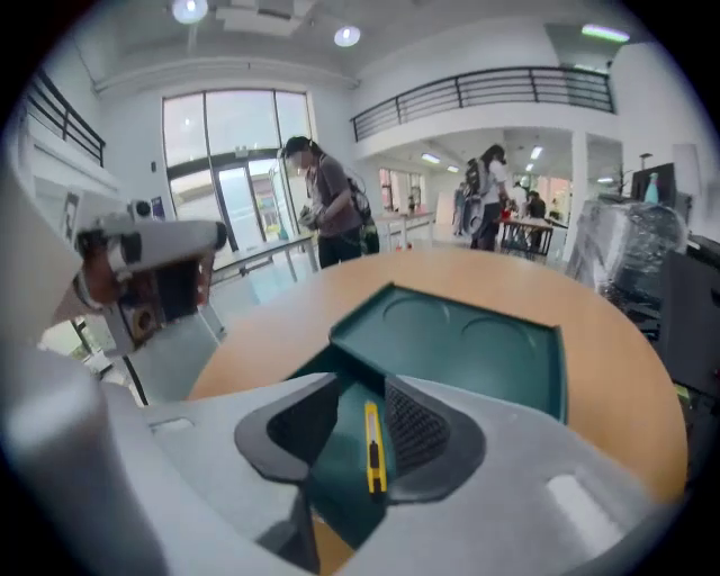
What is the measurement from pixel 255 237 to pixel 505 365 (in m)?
4.215

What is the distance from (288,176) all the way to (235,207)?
1.408 m

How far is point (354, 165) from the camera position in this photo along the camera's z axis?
4.115 metres

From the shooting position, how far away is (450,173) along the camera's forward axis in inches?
188.54

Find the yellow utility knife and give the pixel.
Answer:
(371, 449)

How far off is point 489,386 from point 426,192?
22.370 feet

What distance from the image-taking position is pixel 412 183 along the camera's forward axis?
5297mm

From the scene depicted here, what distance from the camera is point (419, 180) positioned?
5.263m

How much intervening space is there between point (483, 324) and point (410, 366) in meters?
0.103

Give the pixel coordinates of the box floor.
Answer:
(339, 474)

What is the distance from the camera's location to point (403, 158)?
13.948 ft

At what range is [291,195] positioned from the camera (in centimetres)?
357.6

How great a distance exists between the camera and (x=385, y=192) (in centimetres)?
527.9

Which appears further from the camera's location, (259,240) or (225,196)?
(259,240)

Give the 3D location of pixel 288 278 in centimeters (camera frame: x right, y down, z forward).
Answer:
(-126.2, -16.2, 278.8)

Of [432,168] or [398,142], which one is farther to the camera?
[432,168]

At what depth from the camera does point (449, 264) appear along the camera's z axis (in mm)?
518

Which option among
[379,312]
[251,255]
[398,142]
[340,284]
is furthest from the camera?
[398,142]

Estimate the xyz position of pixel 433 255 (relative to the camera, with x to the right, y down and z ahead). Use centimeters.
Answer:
(26.9, -12.0, 60.3)
